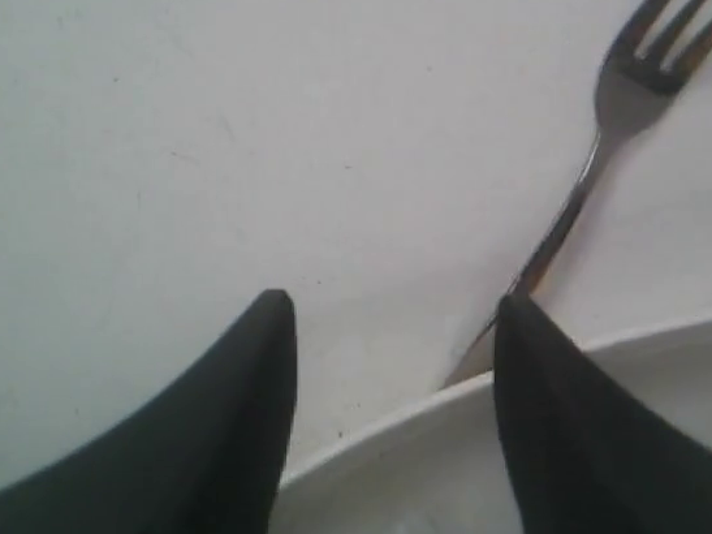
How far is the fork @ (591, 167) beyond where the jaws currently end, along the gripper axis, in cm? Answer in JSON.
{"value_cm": 6.2}
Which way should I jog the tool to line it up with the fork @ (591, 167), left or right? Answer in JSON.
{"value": "right"}
